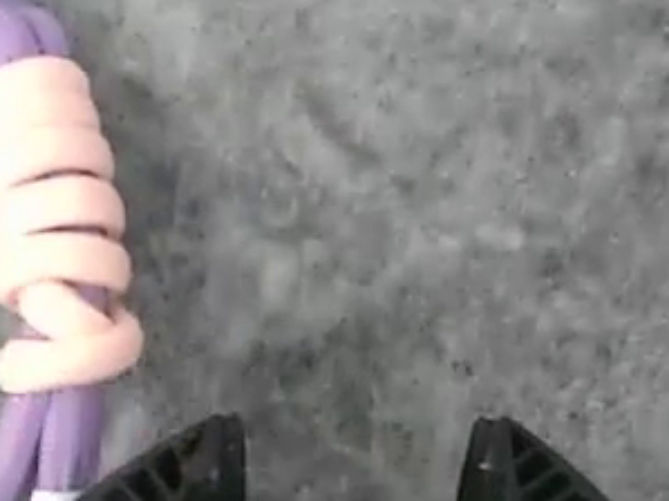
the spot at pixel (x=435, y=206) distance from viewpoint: 140 mm
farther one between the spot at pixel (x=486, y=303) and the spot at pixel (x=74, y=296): The spot at pixel (x=486, y=303)
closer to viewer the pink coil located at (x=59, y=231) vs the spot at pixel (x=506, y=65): The pink coil located at (x=59, y=231)
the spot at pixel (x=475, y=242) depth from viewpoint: 140 mm
